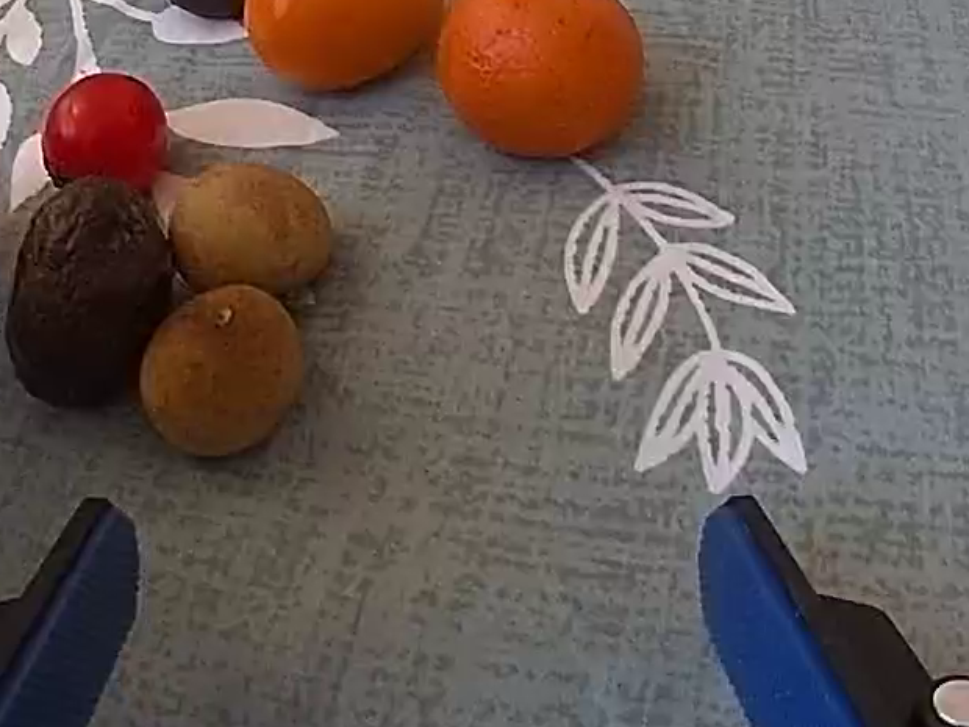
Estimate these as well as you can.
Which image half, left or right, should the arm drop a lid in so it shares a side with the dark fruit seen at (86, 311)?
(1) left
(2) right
1
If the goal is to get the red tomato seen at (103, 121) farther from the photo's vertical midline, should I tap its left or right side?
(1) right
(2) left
1
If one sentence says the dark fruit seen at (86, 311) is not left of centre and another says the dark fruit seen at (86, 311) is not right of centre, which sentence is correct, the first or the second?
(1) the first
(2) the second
2
